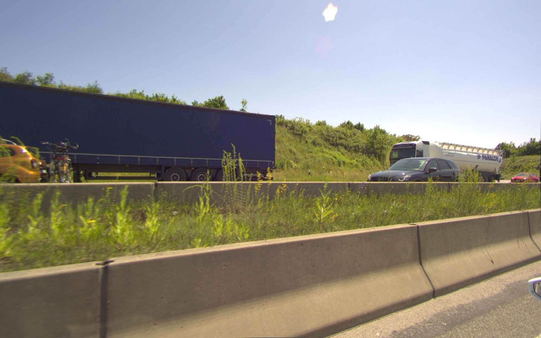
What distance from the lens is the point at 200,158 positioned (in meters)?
14.0

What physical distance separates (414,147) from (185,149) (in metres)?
18.3

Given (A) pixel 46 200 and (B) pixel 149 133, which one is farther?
(B) pixel 149 133

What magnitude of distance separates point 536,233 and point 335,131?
118 feet

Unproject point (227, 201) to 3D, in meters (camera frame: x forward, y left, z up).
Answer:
(3.74, 0.61, -0.39)

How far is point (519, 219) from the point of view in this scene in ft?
17.2

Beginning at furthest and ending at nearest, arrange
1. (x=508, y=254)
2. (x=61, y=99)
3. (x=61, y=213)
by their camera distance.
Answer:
(x=61, y=99)
(x=508, y=254)
(x=61, y=213)

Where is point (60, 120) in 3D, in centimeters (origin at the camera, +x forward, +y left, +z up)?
(1115, 854, 196)

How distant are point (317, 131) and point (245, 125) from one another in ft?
89.4

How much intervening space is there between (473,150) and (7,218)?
3350cm

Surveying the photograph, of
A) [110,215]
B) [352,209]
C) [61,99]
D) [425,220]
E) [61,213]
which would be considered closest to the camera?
[61,213]

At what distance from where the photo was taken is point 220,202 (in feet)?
12.6

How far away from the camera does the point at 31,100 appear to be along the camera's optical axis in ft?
35.3

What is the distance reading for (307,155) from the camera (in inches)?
1338

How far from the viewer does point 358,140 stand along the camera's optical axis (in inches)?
1665

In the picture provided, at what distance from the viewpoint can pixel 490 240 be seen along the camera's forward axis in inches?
182

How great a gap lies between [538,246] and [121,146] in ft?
45.5

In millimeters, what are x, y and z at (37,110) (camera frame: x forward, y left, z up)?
(10780, 9137, 2274)

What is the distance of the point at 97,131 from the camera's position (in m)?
11.8

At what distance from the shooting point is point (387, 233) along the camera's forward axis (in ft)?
10.9

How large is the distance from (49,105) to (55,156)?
13.2ft

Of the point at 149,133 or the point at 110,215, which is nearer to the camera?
the point at 110,215

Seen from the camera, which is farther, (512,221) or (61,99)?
(61,99)
